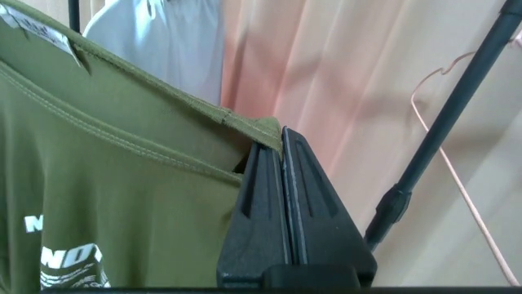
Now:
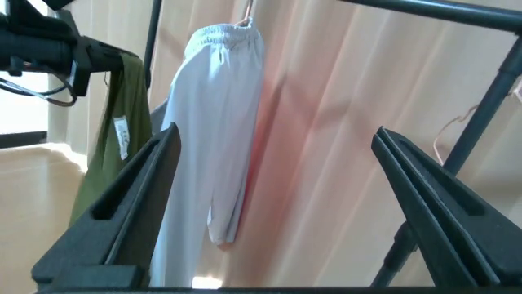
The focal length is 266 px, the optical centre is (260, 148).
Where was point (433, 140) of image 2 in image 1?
[410, 94]
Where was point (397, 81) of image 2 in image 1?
[373, 30]
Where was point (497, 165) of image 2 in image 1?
[475, 117]
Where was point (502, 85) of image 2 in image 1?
[504, 29]
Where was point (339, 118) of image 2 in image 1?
[310, 78]
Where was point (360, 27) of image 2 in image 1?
out of view
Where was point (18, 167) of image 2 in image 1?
out of view
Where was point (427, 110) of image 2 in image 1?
[406, 62]
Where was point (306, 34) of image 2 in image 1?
out of view
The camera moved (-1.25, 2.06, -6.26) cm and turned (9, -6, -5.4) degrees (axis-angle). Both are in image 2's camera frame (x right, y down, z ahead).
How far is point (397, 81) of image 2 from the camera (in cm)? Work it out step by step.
In image 1: (373, 30)
Lens distortion: small
Corrected for the turn = (373, 30) rotated by (-9, 6, 5.4) degrees = (409, 85)
Shift in x = 409 − 397 = 12 px
Pixels from centre = 409 − 260 = 149 px
Depth = (focal length × move right − pixels from centre × move ahead) ÷ shift = (266 × (-1.25) − 149 × (-6.26)) ÷ 12 = (-332.5 − (-932.74)) ÷ 12 = 600.24 ÷ 12 = 50.0 cm
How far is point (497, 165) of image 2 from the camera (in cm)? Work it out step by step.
In image 1: (475, 117)
Lens distortion: small
Corrected for the turn = (475, 117) rotated by (-9, 6, 5.4) degrees = (526, 182)
Shift in x = 526 − 497 = 29 px
Pixels from centre = 526 − 260 = 266 px
Depth = (focal length × move right − pixels from centre × move ahead) ÷ shift = (266 × (-1.25) − 266 × (-6.26)) ÷ 29 = (-332.5 − (-1665.16)) ÷ 29 = 1332.66 ÷ 29 = 46.0 cm
